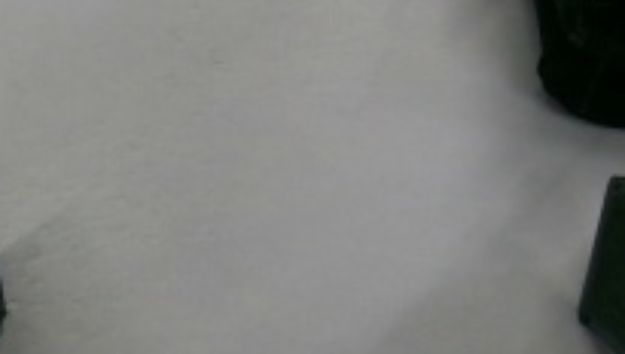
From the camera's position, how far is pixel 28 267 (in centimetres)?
9.9

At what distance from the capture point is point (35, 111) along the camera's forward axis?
4.41 inches

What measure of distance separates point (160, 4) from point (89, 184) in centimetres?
4.0

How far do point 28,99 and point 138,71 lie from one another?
20 millimetres

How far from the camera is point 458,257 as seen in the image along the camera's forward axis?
10.9 cm

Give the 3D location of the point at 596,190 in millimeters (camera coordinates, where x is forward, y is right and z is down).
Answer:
(109, 45, 2)

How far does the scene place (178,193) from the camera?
4.25 inches

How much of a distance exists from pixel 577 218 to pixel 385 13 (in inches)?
2.07

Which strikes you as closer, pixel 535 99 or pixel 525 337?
pixel 525 337

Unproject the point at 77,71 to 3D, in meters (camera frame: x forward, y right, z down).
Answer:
(0.117, -0.042, -0.019)

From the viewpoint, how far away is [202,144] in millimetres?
113

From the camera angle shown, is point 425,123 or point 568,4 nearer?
point 568,4

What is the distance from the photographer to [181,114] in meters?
0.12

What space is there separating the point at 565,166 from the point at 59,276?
0.276ft

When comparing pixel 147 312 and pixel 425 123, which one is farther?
pixel 425 123

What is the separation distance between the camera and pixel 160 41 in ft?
0.40

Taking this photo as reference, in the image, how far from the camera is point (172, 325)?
3.84 inches

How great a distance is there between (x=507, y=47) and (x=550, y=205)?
1.47 inches

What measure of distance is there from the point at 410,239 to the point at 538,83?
41 mm

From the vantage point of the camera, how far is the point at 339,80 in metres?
0.12

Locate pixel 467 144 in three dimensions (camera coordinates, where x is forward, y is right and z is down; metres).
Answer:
(0.119, 0.027, -0.005)
